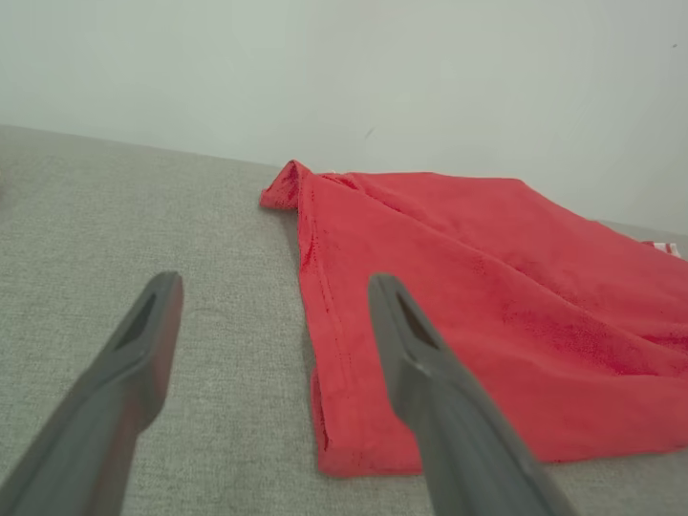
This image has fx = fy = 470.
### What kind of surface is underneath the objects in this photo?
It is a flat, grey surface that looks like woven fabric, with a plain pale wall behind it.

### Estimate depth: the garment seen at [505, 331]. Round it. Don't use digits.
twenty-nine centimetres

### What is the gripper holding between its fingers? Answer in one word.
Nothing

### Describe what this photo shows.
A piece of red cloth lies loosely spread and partly folded on a grey surface, running off the right side of the view. Two grey gripper fingers reach in from the bottom, one of them in front of the cloth. A plain pale wall fills the background.

